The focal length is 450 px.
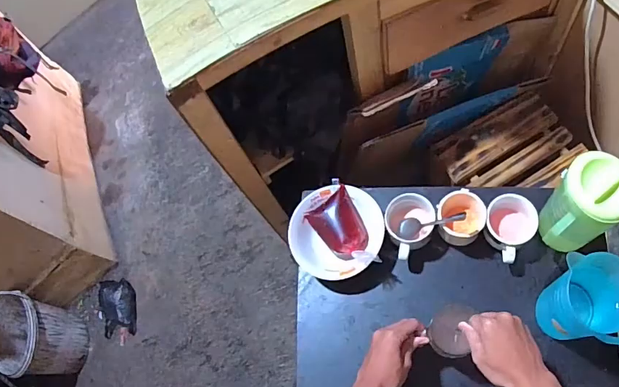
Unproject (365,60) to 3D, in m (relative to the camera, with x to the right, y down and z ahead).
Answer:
(0.087, -0.232, 0.753)

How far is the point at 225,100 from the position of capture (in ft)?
2.509

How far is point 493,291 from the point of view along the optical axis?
697mm

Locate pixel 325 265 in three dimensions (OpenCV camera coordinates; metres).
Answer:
(0.025, 0.118, 0.730)

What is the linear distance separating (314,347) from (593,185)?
506 mm

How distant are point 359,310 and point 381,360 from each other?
0.561 feet

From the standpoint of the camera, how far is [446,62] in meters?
0.859

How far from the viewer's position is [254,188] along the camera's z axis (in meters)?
0.919

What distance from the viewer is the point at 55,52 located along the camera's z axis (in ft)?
8.444

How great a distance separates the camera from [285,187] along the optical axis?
0.946 m

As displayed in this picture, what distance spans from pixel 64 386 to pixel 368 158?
1827 millimetres

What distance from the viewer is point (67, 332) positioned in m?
1.445

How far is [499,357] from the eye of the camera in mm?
463

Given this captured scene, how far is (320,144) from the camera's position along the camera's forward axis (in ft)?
2.849

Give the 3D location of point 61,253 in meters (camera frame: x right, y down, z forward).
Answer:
(-0.908, 0.164, 1.425)
